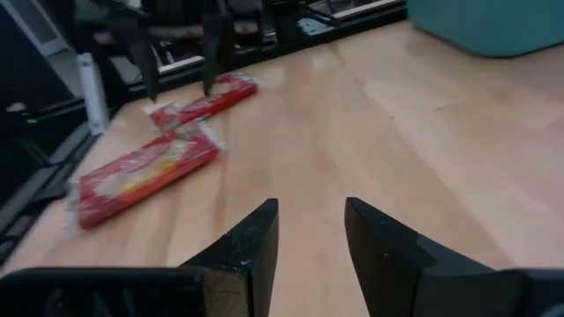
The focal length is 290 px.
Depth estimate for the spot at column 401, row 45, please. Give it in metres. ~0.443 metres.
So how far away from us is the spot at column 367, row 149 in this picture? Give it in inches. ~11.0 inches.
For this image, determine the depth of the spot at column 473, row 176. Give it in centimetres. ~22.1 centimetres.
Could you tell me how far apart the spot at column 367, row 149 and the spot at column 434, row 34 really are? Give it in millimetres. ~287 millimetres.
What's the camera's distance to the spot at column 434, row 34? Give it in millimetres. ~438 millimetres.
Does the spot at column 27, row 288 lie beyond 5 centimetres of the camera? No.
